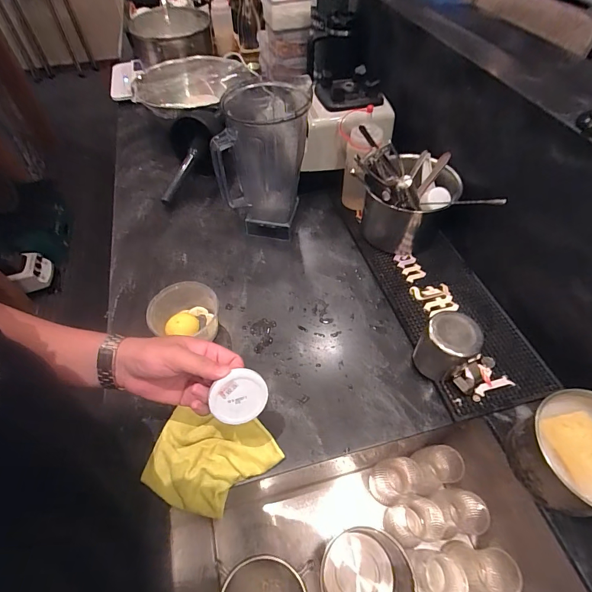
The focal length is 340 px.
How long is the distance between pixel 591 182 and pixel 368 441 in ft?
1.444

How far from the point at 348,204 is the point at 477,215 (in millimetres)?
293

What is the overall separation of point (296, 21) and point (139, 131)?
53.3cm

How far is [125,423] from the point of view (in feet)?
1.619

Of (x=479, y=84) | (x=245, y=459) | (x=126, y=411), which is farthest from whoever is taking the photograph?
(x=479, y=84)

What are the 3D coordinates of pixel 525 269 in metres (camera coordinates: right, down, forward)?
(0.370, -0.043, 0.563)

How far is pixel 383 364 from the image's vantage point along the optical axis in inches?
22.05

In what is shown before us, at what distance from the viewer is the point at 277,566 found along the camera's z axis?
24.71 inches

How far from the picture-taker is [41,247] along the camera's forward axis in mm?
1581

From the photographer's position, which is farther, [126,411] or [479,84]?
[479,84]

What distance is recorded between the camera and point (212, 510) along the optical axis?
43.0 centimetres

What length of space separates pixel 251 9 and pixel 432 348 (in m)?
1.289

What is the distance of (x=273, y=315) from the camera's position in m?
0.615

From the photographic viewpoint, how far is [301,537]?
2.189 feet

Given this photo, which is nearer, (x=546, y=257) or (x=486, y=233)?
(x=546, y=257)

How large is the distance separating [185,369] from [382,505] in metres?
0.592

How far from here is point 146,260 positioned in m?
0.700

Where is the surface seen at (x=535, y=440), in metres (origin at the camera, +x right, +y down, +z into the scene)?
(0.301, 0.182, 0.430)

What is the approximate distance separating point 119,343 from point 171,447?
17.4 cm

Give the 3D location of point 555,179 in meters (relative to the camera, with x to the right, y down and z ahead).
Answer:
(0.349, -0.157, 0.476)

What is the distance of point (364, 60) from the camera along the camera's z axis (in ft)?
2.497

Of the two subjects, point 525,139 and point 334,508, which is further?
point 334,508

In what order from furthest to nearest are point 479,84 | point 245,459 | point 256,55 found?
point 256,55
point 479,84
point 245,459
